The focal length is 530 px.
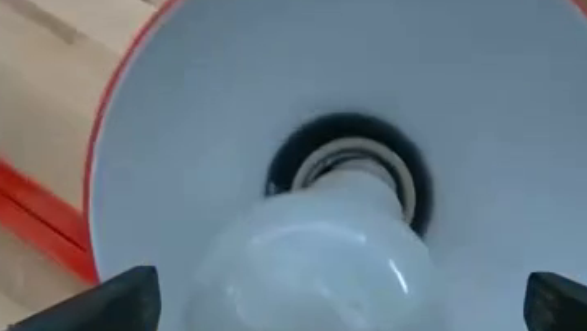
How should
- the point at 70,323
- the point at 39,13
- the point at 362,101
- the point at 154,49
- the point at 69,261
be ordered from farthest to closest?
the point at 39,13 → the point at 69,261 → the point at 362,101 → the point at 154,49 → the point at 70,323

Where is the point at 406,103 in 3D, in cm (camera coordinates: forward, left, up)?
(15.0, -3.2, 1.7)

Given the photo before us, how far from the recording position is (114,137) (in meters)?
0.125

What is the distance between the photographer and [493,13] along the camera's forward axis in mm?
130

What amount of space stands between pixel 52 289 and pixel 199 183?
0.351 feet

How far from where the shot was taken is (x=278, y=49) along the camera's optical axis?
139 millimetres

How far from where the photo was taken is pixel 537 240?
14.0cm

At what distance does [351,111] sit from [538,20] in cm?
5.3

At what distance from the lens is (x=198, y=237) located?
0.141 metres

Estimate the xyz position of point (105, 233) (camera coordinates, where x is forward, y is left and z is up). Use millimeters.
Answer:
(124, 44, -16)

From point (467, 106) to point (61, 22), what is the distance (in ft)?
0.841

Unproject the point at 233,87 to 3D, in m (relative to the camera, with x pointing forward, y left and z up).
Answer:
(0.140, 0.015, 0.020)

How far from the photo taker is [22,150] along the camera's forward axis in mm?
252

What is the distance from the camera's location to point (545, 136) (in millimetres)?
137

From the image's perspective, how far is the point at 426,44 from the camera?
14.0 cm

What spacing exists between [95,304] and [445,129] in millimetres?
105

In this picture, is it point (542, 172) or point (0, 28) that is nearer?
point (542, 172)

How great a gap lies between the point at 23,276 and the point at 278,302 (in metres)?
0.150

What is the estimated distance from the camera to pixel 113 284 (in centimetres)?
9.3

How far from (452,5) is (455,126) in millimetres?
33

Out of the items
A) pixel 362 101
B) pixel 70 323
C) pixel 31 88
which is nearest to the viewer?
pixel 70 323

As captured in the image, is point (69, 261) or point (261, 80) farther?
point (69, 261)
